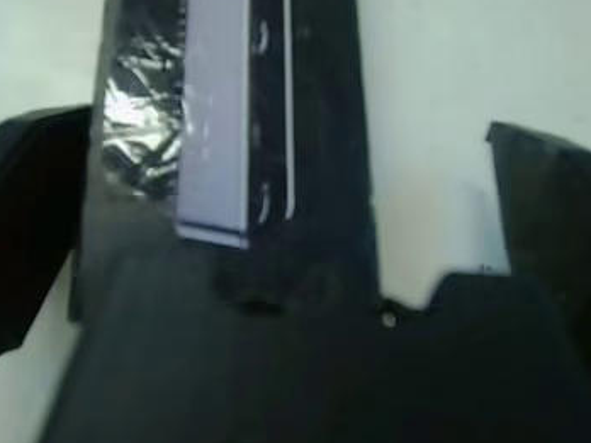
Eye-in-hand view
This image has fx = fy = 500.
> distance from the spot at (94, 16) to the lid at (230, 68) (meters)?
Roughly 0.050 meters.
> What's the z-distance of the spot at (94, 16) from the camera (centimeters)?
The camera is 12.3 centimeters from the spot at (94, 16).
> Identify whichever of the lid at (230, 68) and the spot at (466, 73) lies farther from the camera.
Probably the spot at (466, 73).
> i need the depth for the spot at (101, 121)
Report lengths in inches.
Maybe 3.6 inches.
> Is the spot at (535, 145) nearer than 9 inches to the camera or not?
Yes.
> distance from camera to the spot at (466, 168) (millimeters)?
Its depth is about 136 millimeters.
